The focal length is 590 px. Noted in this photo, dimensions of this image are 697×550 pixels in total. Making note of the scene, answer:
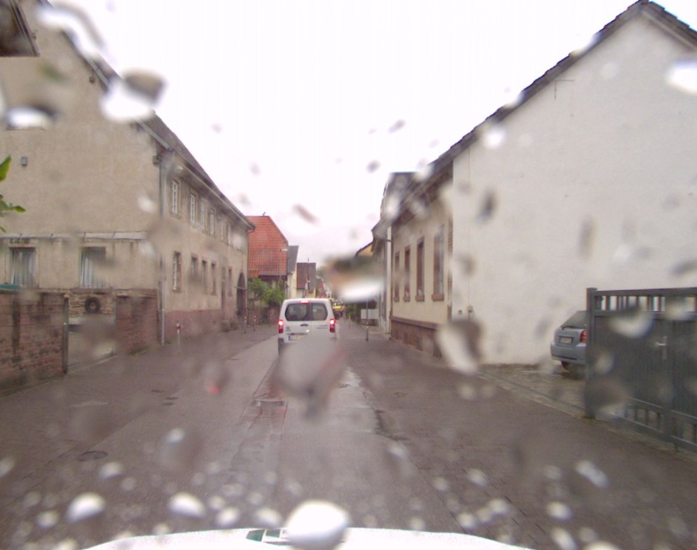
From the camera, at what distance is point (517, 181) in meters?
15.3

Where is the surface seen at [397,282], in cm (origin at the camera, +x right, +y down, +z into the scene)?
(199, 37, 2608)

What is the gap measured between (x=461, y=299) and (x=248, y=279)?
3676 cm

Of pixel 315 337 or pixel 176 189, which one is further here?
pixel 176 189

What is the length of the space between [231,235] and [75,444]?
3039cm

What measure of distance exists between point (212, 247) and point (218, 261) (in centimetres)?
139

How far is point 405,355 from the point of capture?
59.6 feet

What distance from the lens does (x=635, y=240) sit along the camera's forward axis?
51.7 ft

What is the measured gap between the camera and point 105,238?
20499 millimetres

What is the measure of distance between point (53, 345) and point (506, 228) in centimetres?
1099

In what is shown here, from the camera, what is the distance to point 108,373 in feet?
39.7

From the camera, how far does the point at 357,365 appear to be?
15188 mm

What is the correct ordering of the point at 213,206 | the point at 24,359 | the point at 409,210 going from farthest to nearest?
1. the point at 213,206
2. the point at 409,210
3. the point at 24,359

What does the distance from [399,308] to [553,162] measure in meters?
10.7

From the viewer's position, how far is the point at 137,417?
7.38m

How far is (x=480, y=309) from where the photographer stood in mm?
15453

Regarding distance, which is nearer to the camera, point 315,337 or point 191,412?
point 191,412

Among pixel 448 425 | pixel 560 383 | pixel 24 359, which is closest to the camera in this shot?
pixel 448 425

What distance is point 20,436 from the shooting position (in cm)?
591

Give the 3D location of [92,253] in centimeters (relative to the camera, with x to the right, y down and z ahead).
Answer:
(-948, -80, 2088)

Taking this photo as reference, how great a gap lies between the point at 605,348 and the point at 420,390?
3.62m

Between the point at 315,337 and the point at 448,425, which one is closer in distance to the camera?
the point at 448,425

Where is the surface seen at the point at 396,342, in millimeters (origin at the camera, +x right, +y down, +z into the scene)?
(1790, 2741, 24142)
